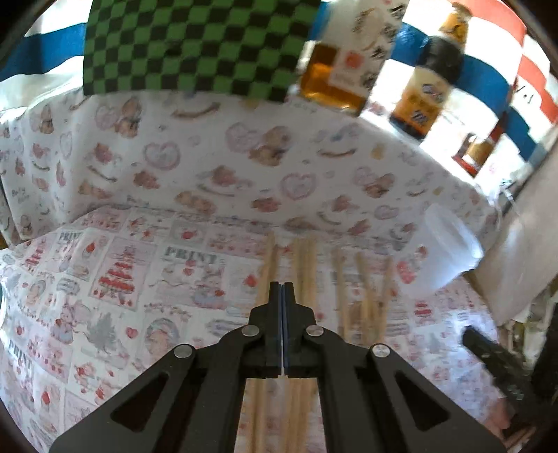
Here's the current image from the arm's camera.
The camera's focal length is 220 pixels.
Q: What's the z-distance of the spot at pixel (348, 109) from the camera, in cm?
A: About 17.3 centimetres
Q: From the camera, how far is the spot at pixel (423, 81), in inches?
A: About 6.3 inches
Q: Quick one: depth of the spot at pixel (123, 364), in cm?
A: About 10.7 centimetres
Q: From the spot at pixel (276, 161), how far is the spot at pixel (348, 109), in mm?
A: About 89 millimetres
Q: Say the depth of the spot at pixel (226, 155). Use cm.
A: About 17.4 centimetres
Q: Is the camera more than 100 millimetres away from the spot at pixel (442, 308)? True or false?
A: True
